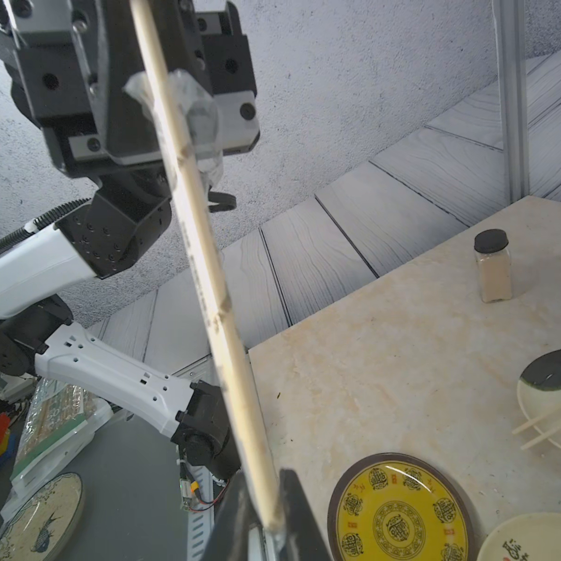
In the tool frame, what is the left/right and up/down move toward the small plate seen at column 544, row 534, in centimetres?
Right by 26 cm, down by 23 cm
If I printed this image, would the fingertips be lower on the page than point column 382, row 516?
No
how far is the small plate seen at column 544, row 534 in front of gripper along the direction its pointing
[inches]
4 in
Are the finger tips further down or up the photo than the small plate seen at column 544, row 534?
Up
